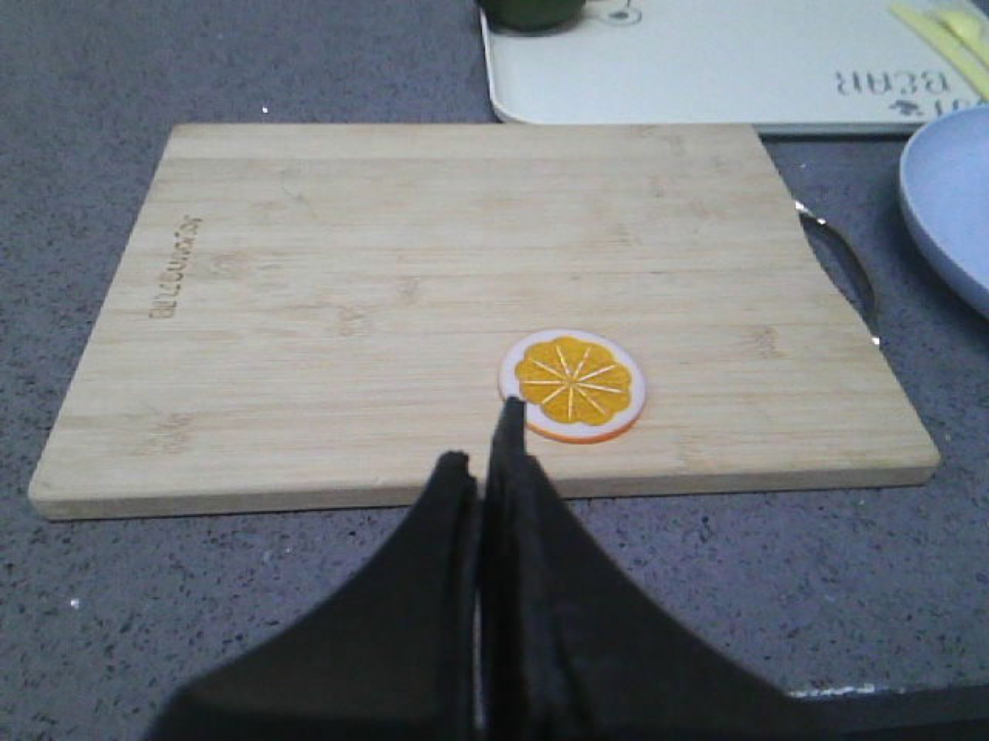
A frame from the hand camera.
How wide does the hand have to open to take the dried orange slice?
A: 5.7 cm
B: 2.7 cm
A: 5.7 cm
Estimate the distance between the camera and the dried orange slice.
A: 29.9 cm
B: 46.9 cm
A: 29.9 cm
